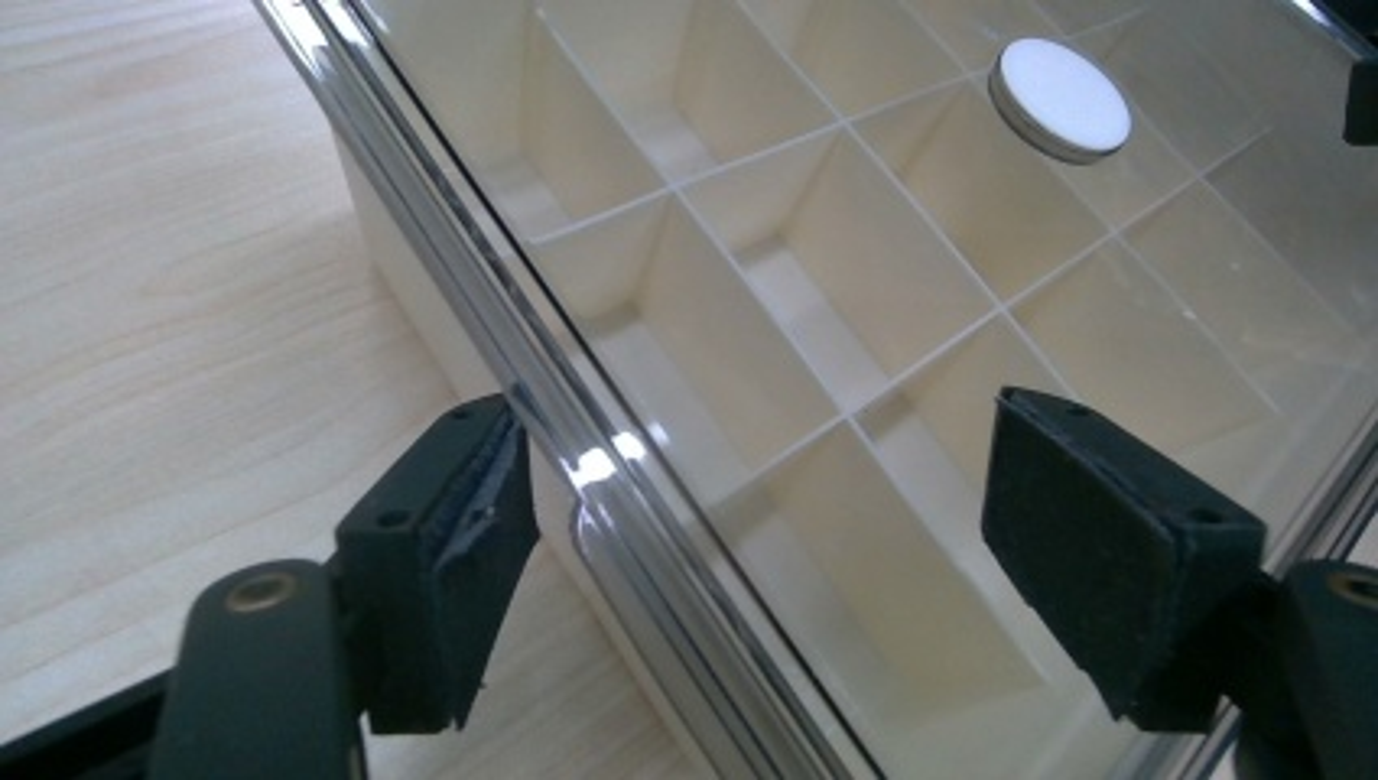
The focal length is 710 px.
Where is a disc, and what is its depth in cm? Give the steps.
Position in the image: (1061, 99)
Endpoints: (1005, 47), (1110, 153)
Span in pixels = sqrt((1110 - 1005)^2 + (153 - 47)^2) = 149 px
Actual span: about 3.5 cm
Depth = focal length * actual span / span in pixels = 710 * 3.5 / 149 = 16.7 cm
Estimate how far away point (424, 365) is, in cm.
17.6
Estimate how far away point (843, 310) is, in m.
0.212
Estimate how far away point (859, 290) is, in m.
0.204
